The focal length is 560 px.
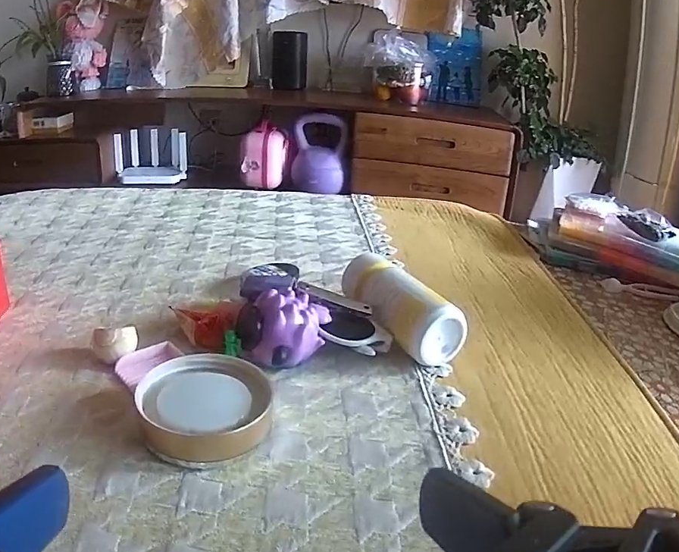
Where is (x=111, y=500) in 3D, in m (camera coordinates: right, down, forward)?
(-0.110, 0.109, 0.245)

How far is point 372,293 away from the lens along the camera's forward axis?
1.347ft

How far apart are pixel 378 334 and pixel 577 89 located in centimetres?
170.8

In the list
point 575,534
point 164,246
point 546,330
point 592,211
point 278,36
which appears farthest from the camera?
point 278,36

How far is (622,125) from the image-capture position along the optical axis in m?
1.701

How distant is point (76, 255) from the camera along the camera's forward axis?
0.512 meters

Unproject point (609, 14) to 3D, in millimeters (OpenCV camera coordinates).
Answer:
(944, -897, 1621)

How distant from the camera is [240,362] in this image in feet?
1.072

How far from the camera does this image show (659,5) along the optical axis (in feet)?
4.688

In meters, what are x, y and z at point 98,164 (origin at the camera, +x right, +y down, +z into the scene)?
(-0.805, -0.398, 1.778)

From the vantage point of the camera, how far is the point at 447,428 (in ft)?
1.066

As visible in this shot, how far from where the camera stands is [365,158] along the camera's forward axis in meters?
1.734

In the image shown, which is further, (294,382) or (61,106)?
(61,106)

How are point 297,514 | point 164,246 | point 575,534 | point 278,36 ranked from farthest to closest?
1. point 278,36
2. point 164,246
3. point 297,514
4. point 575,534

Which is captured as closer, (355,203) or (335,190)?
(355,203)

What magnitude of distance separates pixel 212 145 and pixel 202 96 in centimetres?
32.6

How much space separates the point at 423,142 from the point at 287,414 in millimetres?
1495

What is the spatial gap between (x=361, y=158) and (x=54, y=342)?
1451 mm

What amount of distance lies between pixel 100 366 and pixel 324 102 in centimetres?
150.3

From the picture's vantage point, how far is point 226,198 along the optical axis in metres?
0.698

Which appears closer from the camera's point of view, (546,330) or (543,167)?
(546,330)

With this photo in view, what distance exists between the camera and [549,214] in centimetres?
176.4

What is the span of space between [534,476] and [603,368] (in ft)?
0.517
